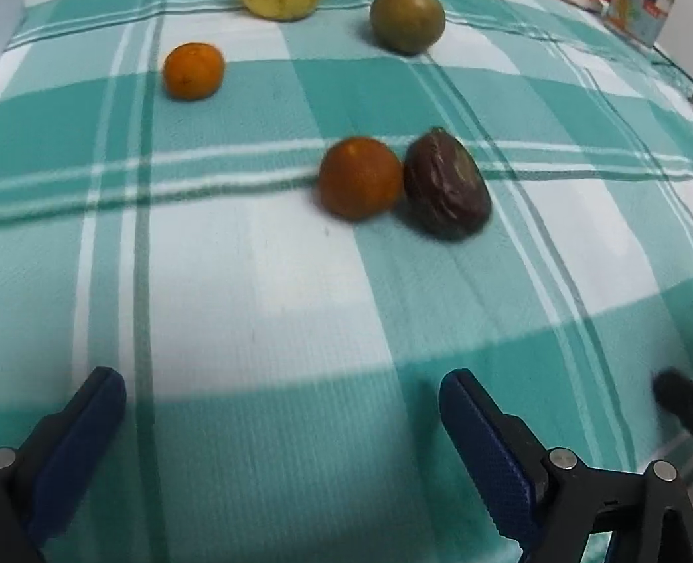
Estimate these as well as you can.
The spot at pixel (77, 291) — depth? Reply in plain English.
The camera is 5 inches from the spot at pixel (77, 291).
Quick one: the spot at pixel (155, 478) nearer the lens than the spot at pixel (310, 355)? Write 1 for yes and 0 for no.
1
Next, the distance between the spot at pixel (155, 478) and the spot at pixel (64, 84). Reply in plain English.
Around 8 inches, point to point.
